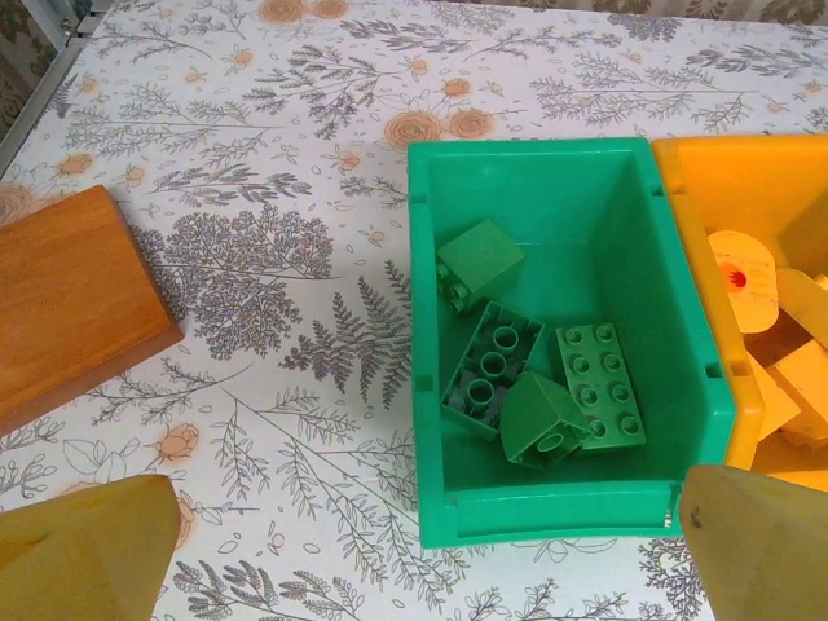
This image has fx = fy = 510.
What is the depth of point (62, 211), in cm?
30.7
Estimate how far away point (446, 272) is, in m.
0.272
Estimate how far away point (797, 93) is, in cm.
37.6
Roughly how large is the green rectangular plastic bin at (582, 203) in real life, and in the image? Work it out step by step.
Physical span ≈ 18.2 cm
Edges: (563, 141), (579, 536)
Apparent span = √((579 − 563)² + (536 − 141)²) = 395 px
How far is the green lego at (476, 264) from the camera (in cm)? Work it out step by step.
Physical span ≈ 4.0 cm
Edges: (459, 236), (497, 297)
Apparent span = √((497 − 459)² + (297 − 236)²) = 72 px
Depth = focal length × physical span / apparent span = 510 × 4.0 / 72 = 28.3 cm
